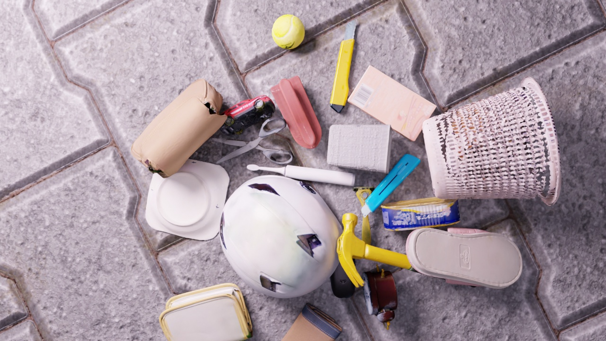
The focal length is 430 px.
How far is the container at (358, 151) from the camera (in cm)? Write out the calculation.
Edge pixels: (327, 148), (390, 148)
True size across the line of sight ~ 12.1 cm
Size in the image = 390 - 327 = 63 px
Distance from the camera = focal length * true size / size in the image = 430 * 12.1 / 63 = 82.6 cm
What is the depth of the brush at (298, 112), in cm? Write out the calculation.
Edge pixels: (282, 79), (314, 148)
True size across the line of sight ~ 15.0 cm
Size in the image = sqrt((314 - 282)**2 + (148 - 79)**2) = 76 px
Distance from the camera = focal length * true size / size in the image = 430 * 15.0 / 76 = 84.9 cm
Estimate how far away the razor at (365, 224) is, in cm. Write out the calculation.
Edge pixels: (367, 186), (364, 242)
True size across the line of sight ~ 11.2 cm
Size in the image = sqrt((367 - 364)**2 + (242 - 186)**2) = 56 px
Distance from the camera = focal length * true size / size in the image = 430 * 11.2 / 56 = 86.0 cm
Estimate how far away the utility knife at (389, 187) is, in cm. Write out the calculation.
Edge pixels: (414, 156), (362, 213)
True size across the line of sight ~ 15.4 cm
Size in the image = sqrt((414 - 362)**2 + (213 - 156)**2) = 77 px
Distance from the camera = focal length * true size / size in the image = 430 * 15.4 / 77 = 86.0 cm
